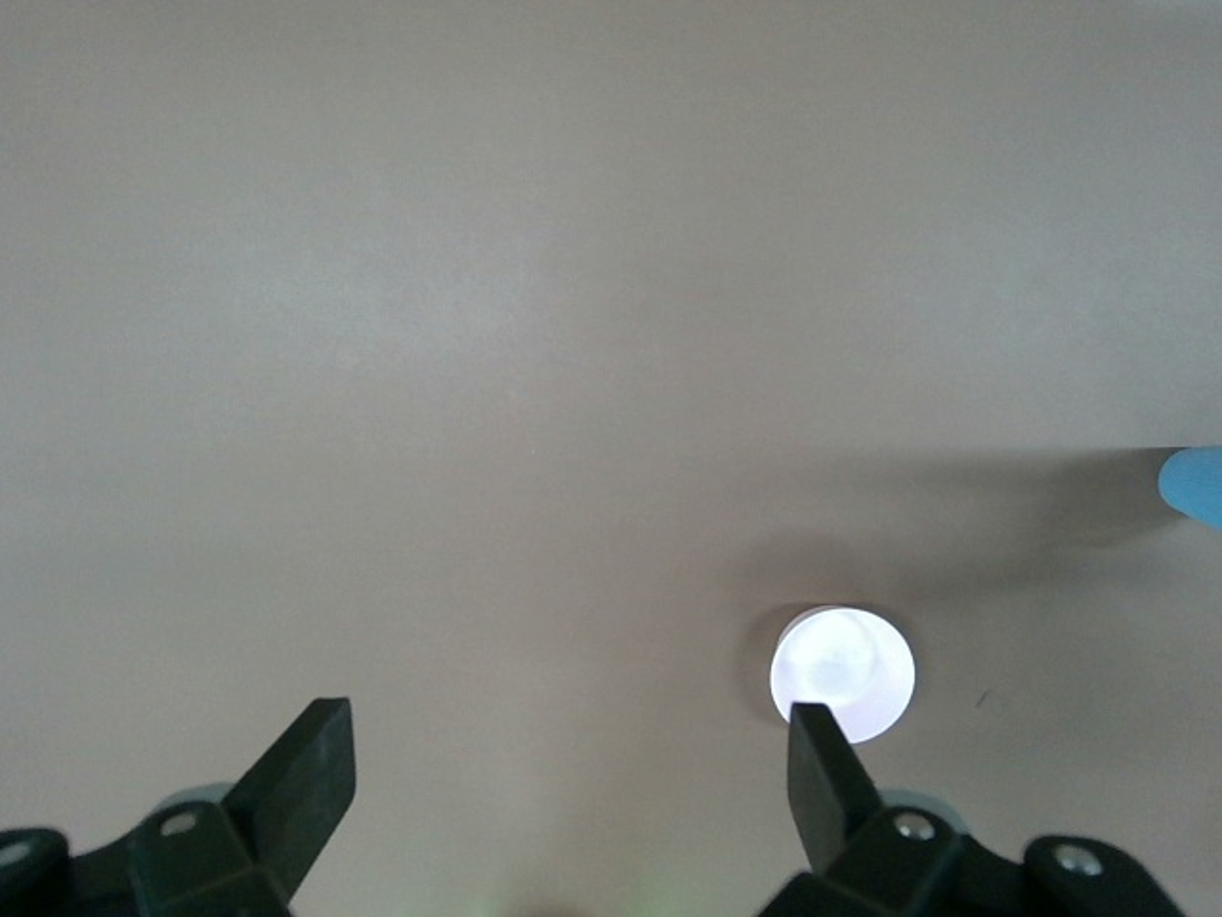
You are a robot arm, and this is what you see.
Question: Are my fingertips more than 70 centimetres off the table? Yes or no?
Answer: no

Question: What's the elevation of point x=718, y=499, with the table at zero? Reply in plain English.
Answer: Point x=718, y=499 is 0.0 centimetres above the table.

